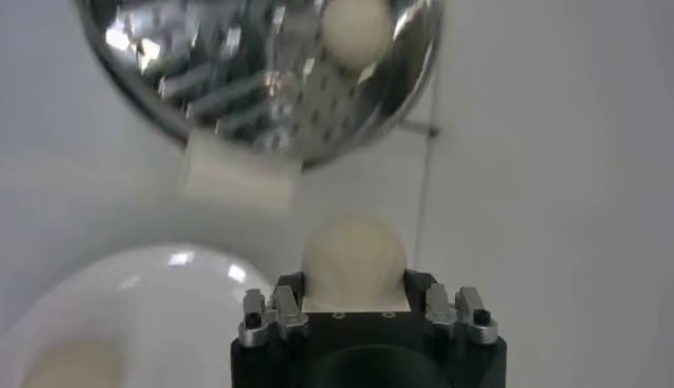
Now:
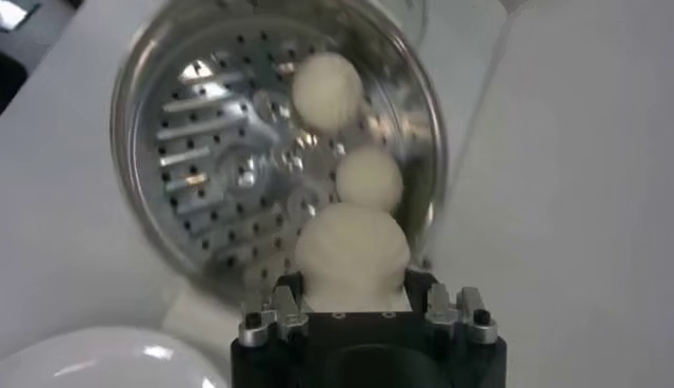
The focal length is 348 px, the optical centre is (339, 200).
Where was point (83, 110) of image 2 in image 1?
[27, 36]
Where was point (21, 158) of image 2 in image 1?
out of view
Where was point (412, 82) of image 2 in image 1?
out of view
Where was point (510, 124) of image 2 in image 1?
out of view
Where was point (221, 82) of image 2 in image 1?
out of view
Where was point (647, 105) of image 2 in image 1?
out of view
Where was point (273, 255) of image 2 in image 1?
[279, 124]
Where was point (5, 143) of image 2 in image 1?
out of view
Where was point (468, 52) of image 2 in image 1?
out of view
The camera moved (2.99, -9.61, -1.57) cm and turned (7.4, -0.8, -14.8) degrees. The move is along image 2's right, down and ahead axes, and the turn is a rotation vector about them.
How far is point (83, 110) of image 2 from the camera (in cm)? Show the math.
In image 1: (27, 36)
Lens distortion: small
With the camera's turn undone = (27, 36) rotated by (-7.4, 0.8, 14.8) degrees = (97, 22)
Disparity in y = 22 − 110 = -88 px
Pixels from centre = 22 − 200 = -178 px
Depth = (focal length × move down − pixels from centre × move ahead) ÷ disparity = (348 × (-9.61) − (-178) × (-1.57)) ÷ (-88) = (-3344.28 − 279.46) ÷ (-88) = -3623.74 ÷ (-88) = 41.2 cm
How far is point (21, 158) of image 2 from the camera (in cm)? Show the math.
In image 1: out of view, so can't triangulate
Depth ≈ 38.7 cm
